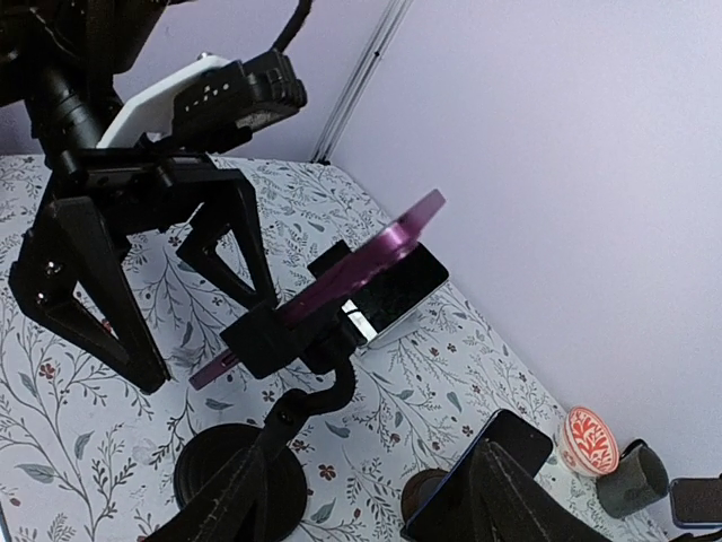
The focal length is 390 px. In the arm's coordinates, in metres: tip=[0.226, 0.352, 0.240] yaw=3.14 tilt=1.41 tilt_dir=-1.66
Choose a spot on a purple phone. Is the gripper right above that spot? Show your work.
Purple phone: at (397, 239)
Spot straight below the gripper: below the picture
Error right in the picture ~ -0.008 m
Error up in the picture ~ 0.052 m
Picture right, in the arm's axes = (cos(yaw), sin(yaw)) = (cos(3.14), sin(3.14)) = (-1.000, 0.002)
Picture up, in the arm's axes = (-sin(yaw), cos(yaw)) = (-0.002, -1.000)
Move = error right * picture right + error up * picture up = -0.008 * (-1.000, 0.002) + 0.052 * (-0.002, -1.000) = (0.008, -0.052) m
Goal = tip + move = (0.226, 0.352) + (0.008, -0.052) = (0.234, 0.300) m
Distance to move = sqrt(0.008**2 + (-0.052)**2) = 0.053 m
Lined up (within 0.02 m)? 0.053 >= 0.02, so no
